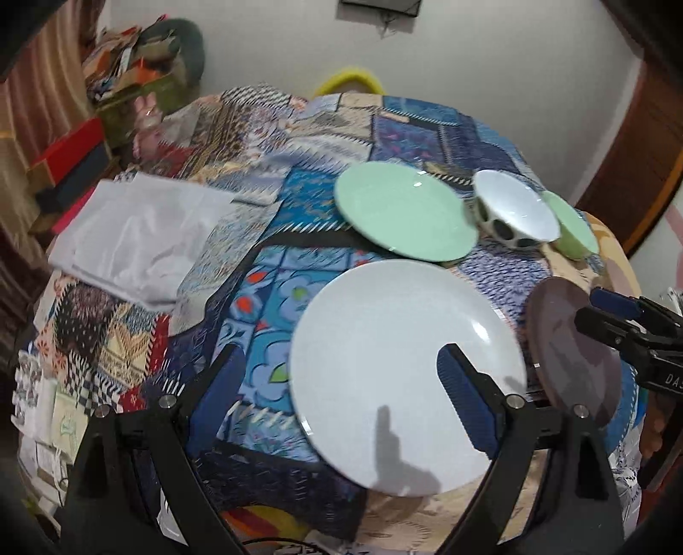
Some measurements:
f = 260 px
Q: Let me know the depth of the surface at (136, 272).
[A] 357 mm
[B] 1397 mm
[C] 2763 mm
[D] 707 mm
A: A
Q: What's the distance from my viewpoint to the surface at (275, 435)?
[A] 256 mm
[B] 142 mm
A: B
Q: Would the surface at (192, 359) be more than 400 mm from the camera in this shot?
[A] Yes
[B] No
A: B
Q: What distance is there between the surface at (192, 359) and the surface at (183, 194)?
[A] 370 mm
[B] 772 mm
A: A
